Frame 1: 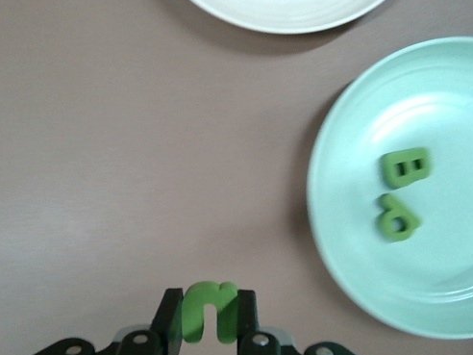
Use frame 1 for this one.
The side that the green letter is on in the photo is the right.
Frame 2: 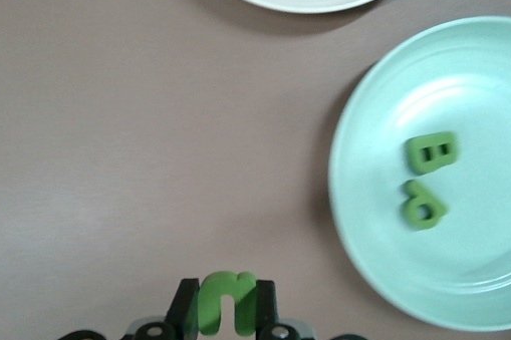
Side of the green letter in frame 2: right.
